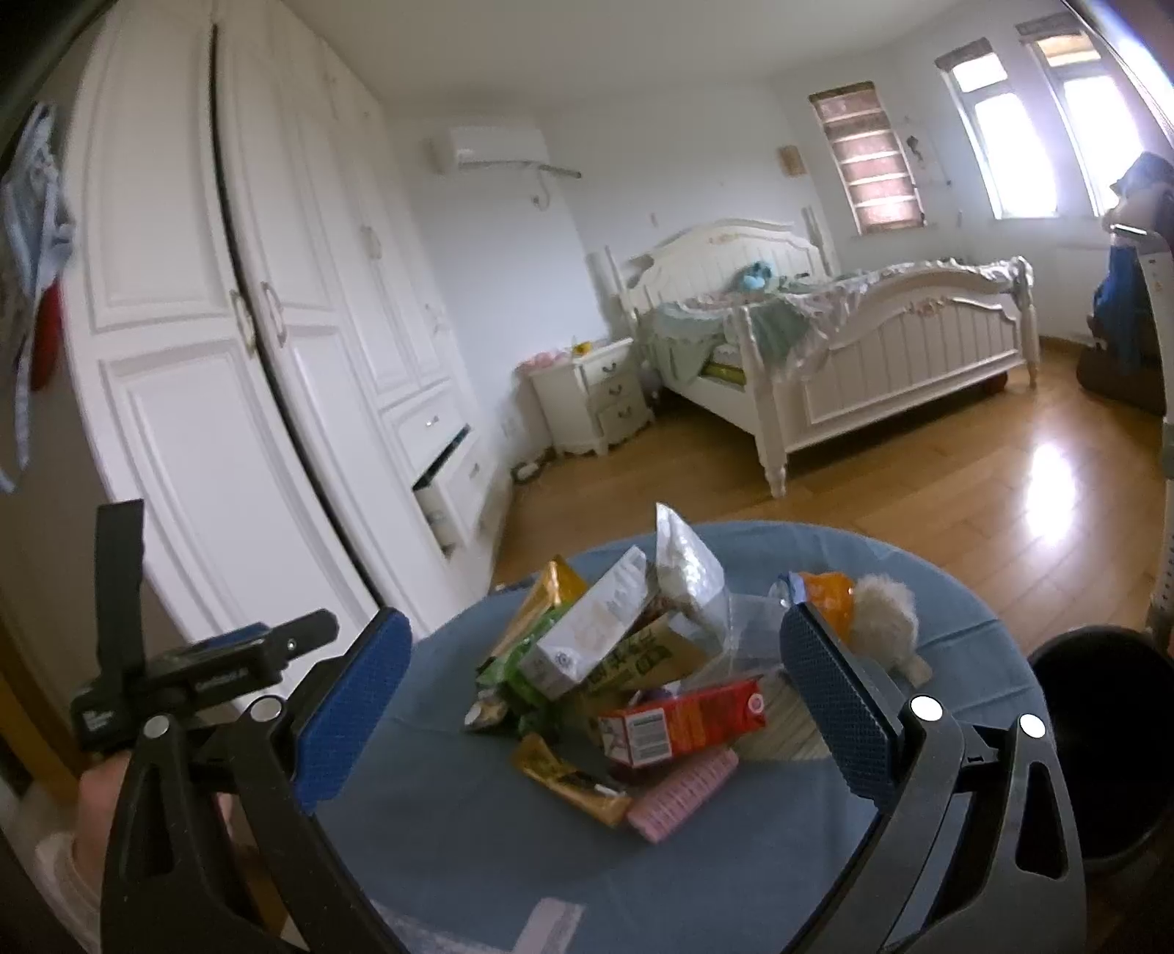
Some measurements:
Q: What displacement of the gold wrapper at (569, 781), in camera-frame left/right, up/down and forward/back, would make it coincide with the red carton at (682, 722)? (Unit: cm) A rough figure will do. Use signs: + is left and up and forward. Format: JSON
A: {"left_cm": -7, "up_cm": 5, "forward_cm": -1}
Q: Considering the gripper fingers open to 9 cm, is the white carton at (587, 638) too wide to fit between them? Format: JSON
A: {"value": false}
